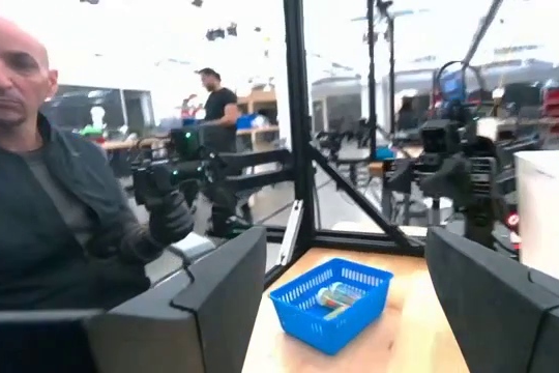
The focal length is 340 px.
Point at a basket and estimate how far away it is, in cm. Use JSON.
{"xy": [327, 335], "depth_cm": 40.4}
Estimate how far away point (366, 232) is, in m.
0.78
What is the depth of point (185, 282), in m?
0.07
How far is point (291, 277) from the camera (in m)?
0.63
